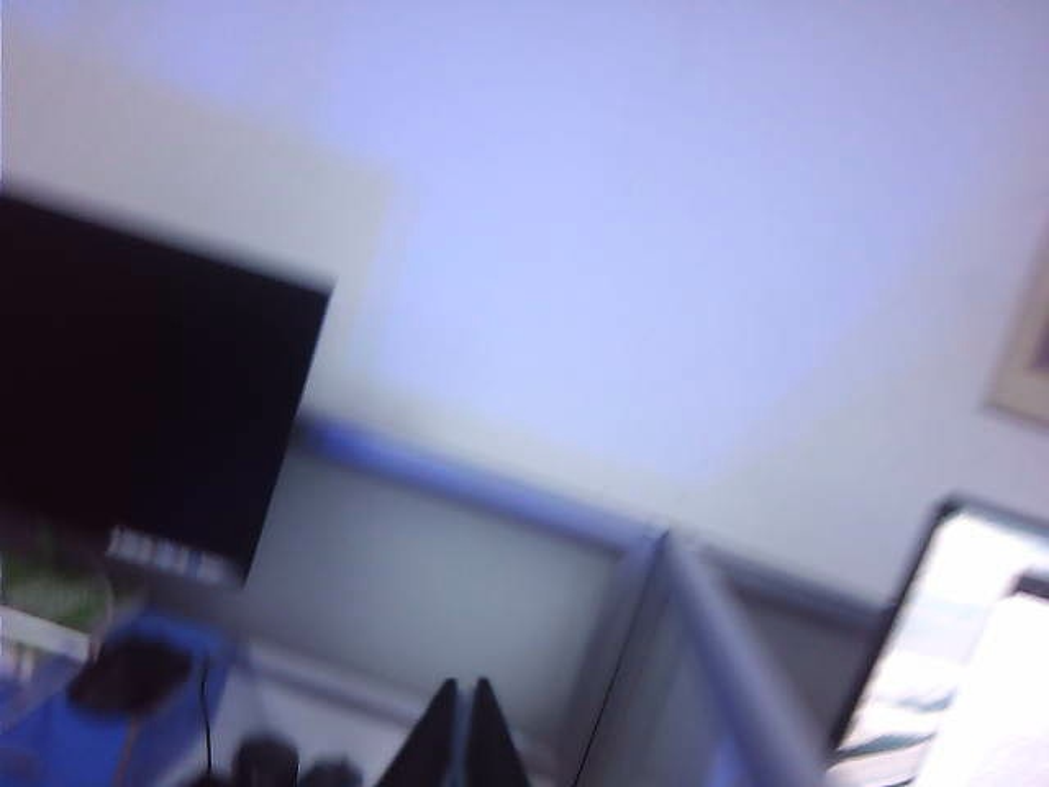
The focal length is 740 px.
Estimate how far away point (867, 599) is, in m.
0.849
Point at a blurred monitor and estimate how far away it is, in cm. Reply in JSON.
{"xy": [149, 395], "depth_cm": 73.2}
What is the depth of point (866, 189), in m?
0.795
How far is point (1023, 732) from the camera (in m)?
0.614
